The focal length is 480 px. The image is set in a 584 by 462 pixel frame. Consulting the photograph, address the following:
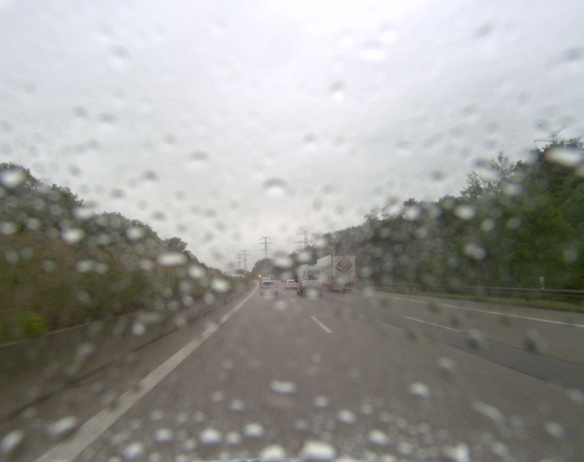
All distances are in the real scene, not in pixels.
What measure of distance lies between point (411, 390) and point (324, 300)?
42884mm

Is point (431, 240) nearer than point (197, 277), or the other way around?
point (197, 277)

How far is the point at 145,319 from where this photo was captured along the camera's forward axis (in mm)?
11755

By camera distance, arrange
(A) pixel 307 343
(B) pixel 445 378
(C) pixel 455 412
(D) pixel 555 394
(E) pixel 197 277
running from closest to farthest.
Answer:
(C) pixel 455 412, (D) pixel 555 394, (B) pixel 445 378, (A) pixel 307 343, (E) pixel 197 277

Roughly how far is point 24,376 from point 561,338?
37.1 ft

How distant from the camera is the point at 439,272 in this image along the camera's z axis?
4420cm

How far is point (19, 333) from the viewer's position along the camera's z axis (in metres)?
6.05

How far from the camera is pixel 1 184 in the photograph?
73201 millimetres

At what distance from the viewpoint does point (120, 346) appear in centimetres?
927

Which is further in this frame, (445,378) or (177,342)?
(177,342)

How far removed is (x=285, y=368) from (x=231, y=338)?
15.2 feet

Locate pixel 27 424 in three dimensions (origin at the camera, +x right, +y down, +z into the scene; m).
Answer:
(-2.89, 2.08, 4.90)

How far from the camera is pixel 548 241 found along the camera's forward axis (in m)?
30.2

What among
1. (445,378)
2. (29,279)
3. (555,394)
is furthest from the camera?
(29,279)

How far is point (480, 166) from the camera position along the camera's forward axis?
122 ft

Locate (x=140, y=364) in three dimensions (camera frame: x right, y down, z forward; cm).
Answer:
(-286, 247, 867)

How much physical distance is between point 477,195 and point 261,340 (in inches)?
1134

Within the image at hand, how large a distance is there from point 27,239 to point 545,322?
1475 cm

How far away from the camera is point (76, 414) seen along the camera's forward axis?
529cm

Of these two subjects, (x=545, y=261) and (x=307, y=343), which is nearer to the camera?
(x=307, y=343)

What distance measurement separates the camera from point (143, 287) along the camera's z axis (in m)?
11.5

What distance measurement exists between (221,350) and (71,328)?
3.48 metres

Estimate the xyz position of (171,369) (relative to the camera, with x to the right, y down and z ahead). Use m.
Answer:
(-2.12, 2.40, 8.09)
